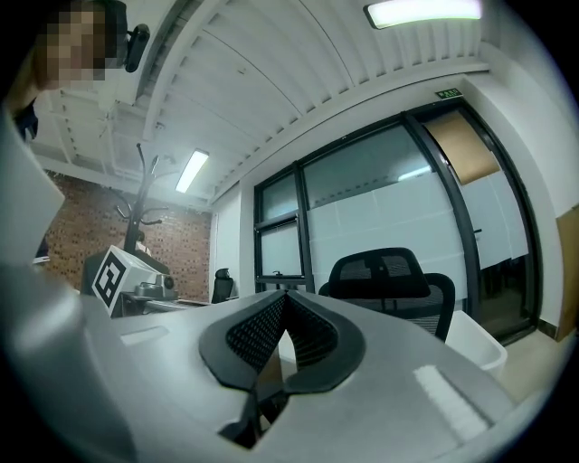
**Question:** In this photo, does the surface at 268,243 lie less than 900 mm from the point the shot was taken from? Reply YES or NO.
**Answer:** NO.

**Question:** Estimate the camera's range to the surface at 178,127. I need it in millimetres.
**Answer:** About 1284 mm.

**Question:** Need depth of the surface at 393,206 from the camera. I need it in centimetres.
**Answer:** About 114.1 cm.

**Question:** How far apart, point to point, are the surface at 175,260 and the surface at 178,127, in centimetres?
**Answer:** About 232.5 cm.

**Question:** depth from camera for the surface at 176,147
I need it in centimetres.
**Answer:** About 157.2 cm.

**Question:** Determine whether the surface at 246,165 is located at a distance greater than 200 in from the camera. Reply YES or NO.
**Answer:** NO.

